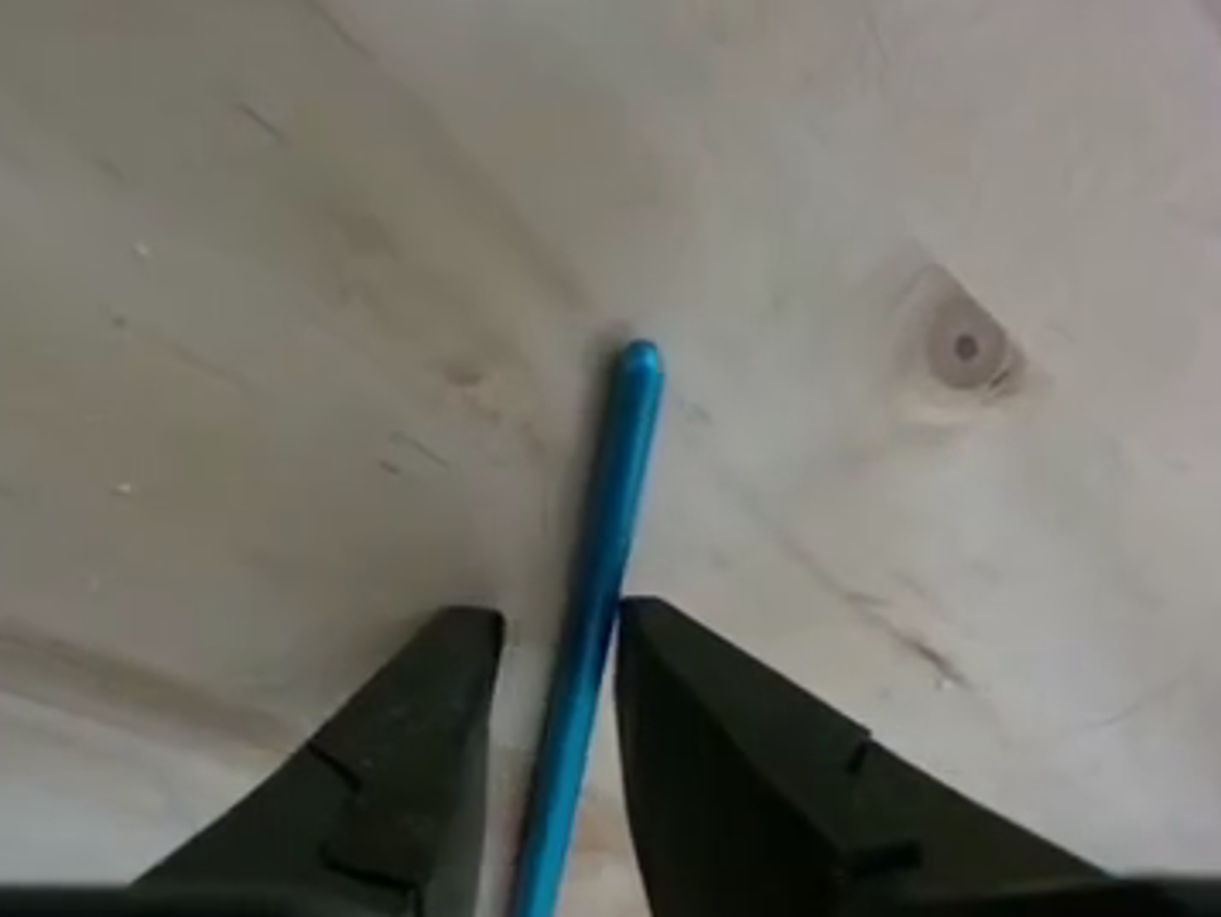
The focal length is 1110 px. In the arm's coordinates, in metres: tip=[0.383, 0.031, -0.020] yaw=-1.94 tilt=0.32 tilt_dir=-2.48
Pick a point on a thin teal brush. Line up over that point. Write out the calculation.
Thin teal brush: at (600, 525)
Where the gripper would land: (542, 631)
Gap right in the image ~ 0.005 m
Gap up in the image ~ 0.012 m
Image right, in the arm's axes = (cos(yaw), sin(yaw)) = (cos(-1.94), sin(-1.94)) = (-0.361, -0.933)
Image up, in the arm's axes = (-sin(yaw), cos(yaw)) = (0.933, -0.361)
Move = gap right * image right + gap up * image up = 0.005 * (-0.361, -0.933) + 0.012 * (0.933, -0.361) = (0.009, -0.009) m
Target = tip + move = (0.383, 0.031) + (0.009, -0.009) = (0.392, 0.022) m
Length of the move = sqrt(0.009**2 + (-0.009)**2) = 0.013 m
Lined up before the move (within 0.02 m)? 0.013 < 0.02, so yes
